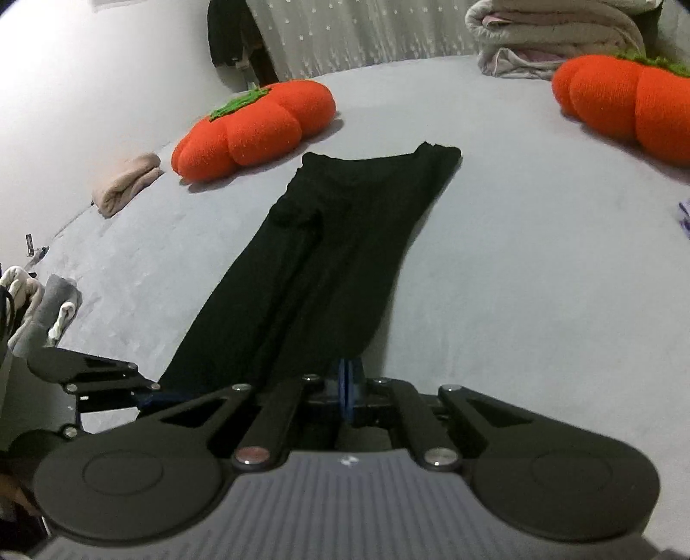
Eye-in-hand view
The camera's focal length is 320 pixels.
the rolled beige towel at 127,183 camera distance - 0.700 metres
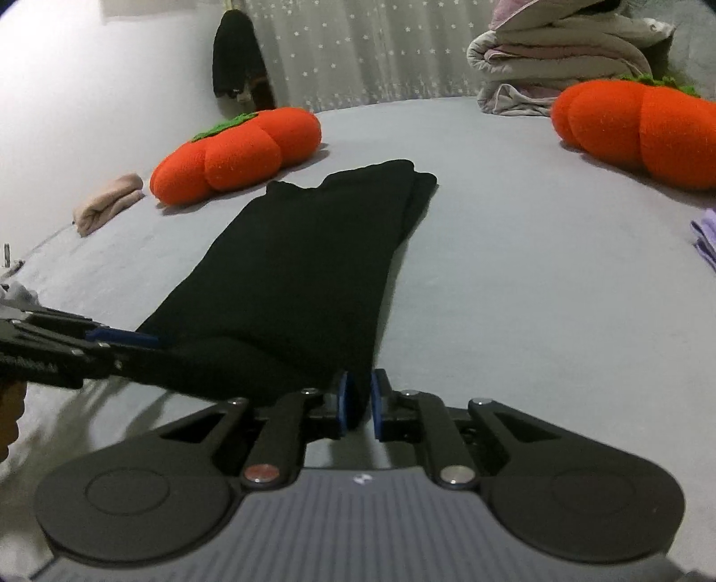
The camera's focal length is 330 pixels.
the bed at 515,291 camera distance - 0.194 metres
